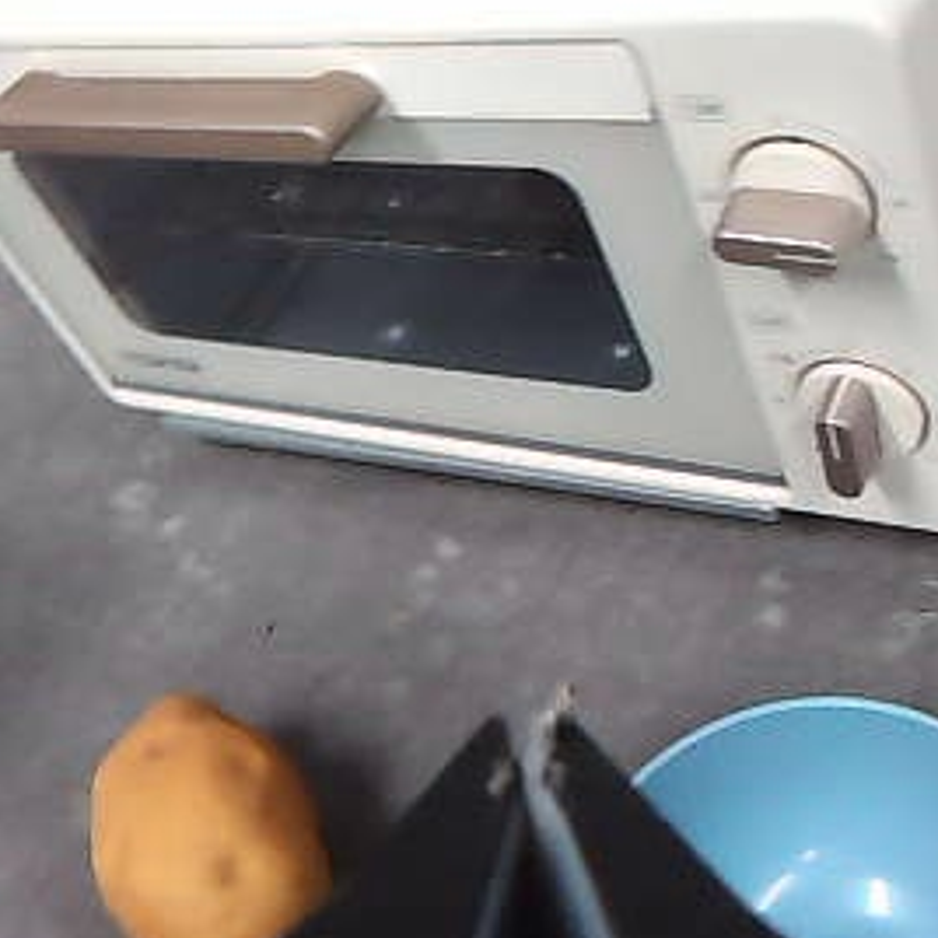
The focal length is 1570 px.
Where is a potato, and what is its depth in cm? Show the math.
Position in the image: (208, 834)
Edges: (119, 921), (287, 753)
Size in pixels = √((287 − 119)² + (921 − 753)²) = 238 px
True size ≈ 6.4 cm
Distance from the camera = focal length × true size / size in pixels = 1570 × 6.4 / 238 = 42.2 cm
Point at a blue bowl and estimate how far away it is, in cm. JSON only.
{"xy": [880, 869], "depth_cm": 41.1}
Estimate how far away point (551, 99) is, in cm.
38.8
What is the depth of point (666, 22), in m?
0.355
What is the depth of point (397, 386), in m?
0.534
